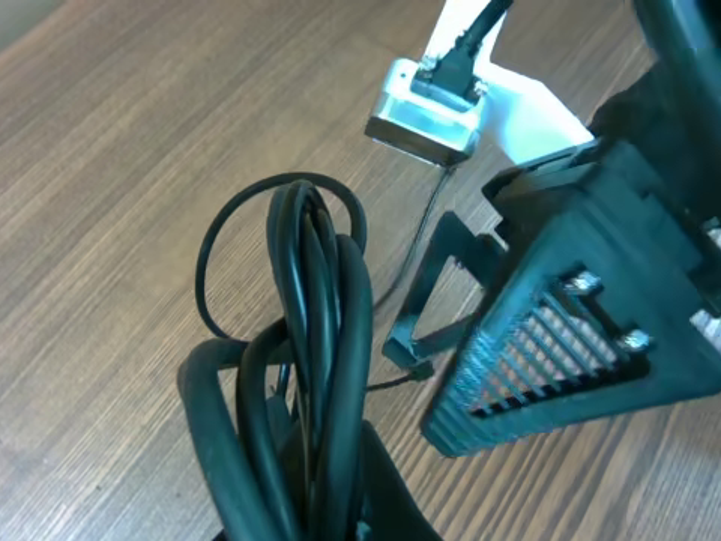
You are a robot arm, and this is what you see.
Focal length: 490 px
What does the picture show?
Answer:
A bundle of black cable, a dark slotted device and a small silvery block with a cable attached are seen over a brown wood-grain surface.
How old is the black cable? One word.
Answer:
Unknown
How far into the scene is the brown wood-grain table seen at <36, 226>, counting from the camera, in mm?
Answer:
379 mm
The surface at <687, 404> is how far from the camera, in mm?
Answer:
322 mm
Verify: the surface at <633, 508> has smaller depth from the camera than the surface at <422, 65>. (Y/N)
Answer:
N
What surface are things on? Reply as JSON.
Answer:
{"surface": "brown wood-grain surface"}
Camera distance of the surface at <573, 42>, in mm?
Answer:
449 mm
